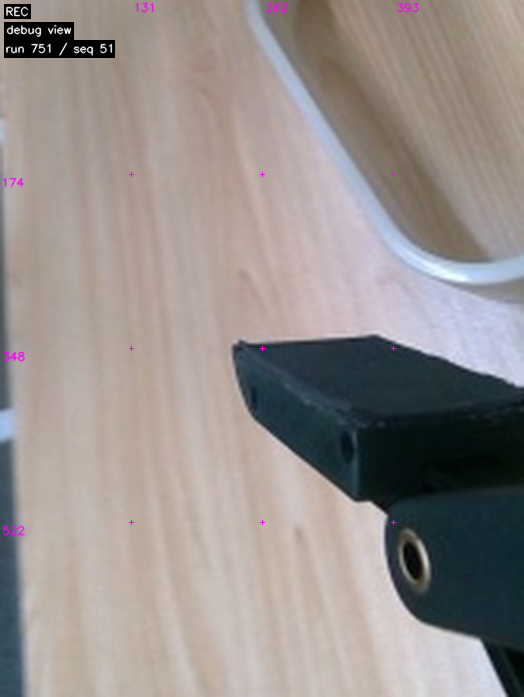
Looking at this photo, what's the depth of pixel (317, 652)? Maybe 245 millimetres.
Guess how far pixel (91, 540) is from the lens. About 324 millimetres from the camera.
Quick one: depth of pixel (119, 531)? Depth: 312 millimetres.
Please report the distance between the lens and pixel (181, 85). 306 millimetres, roughly.
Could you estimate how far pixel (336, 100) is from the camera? It's about 250 millimetres away.
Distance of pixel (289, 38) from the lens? About 259 millimetres from the camera.
